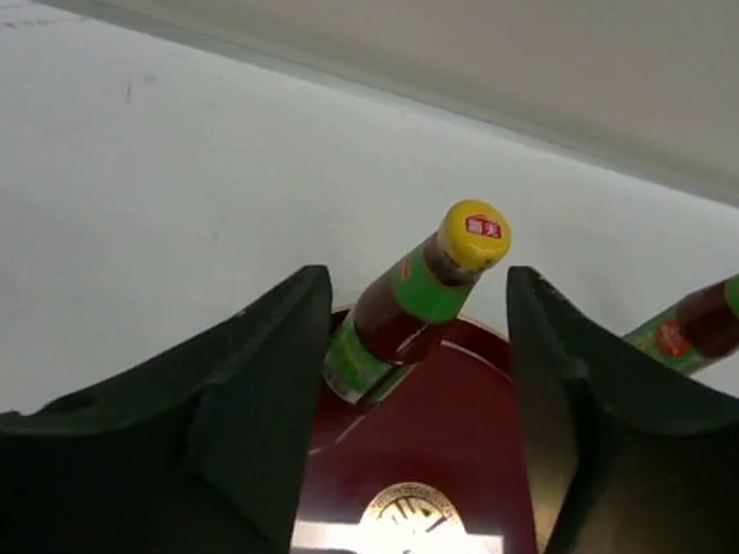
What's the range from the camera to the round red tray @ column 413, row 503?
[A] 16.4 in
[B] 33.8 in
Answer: A
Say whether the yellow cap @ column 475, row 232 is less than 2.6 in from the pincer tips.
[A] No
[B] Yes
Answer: A
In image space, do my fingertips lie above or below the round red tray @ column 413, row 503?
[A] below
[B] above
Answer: B
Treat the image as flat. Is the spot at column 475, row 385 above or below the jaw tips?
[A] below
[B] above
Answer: A
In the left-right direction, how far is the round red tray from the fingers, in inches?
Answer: Left: 0.4 in.
